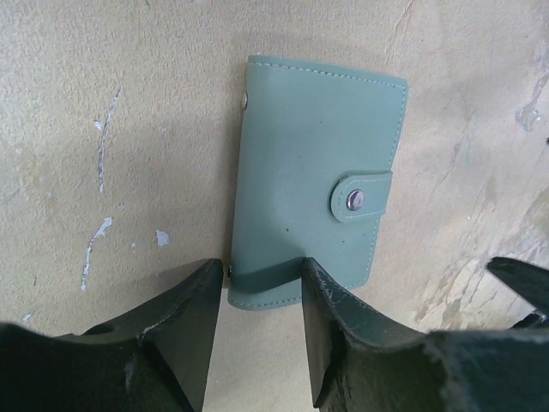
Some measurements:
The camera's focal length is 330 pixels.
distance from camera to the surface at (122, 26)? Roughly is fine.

That's 0.10 metres.

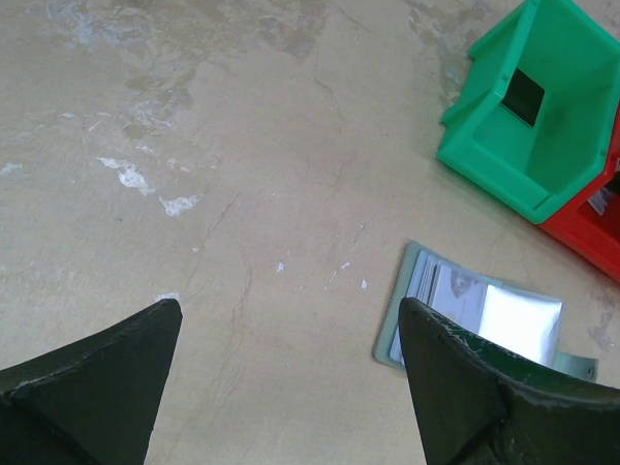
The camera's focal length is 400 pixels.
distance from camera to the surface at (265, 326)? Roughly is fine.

That's 0.29 metres.

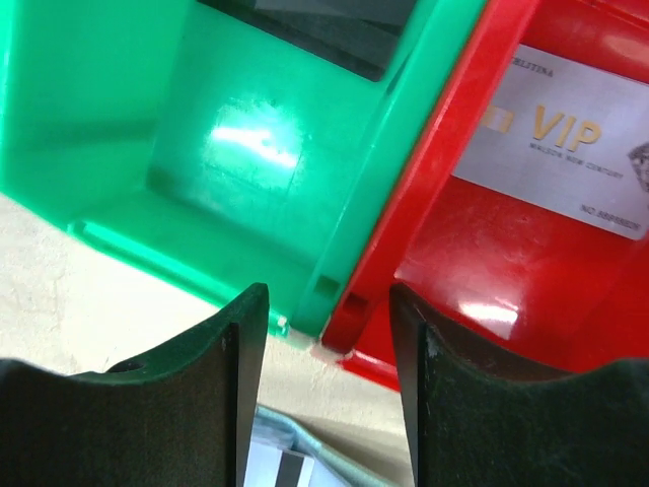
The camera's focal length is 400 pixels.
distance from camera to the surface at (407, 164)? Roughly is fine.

That's 0.10 metres.

